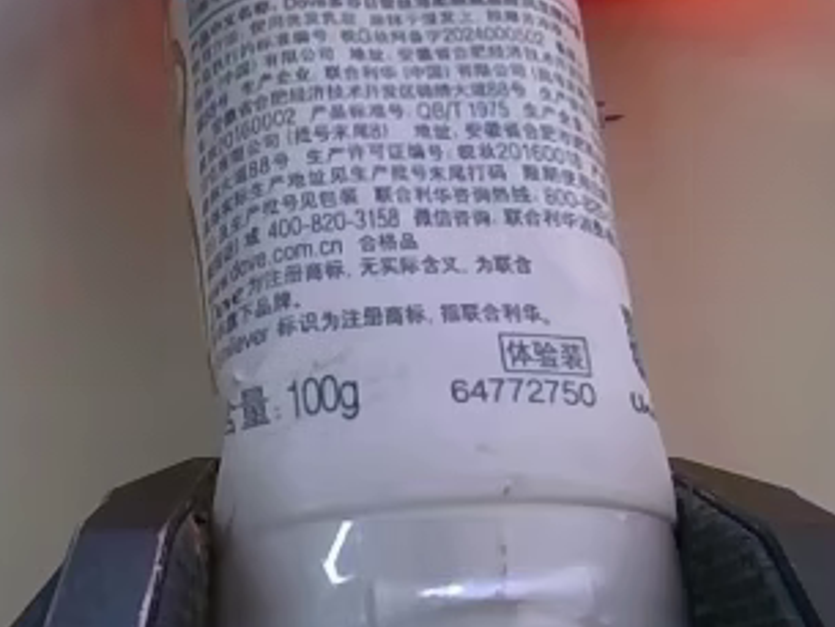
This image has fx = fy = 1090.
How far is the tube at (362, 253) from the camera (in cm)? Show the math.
Actual size ≈ 3.6 cm
Edges: (197, 265), (615, 236)
Size in the image = √((615 − 197)² + (265 − 236)²) = 419 px
Distance = focal length × actual size ÷ size in the image = 1090 × 3.6 ÷ 419 = 9.4 cm
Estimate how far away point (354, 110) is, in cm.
9.1
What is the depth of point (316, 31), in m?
0.094
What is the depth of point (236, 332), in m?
0.088
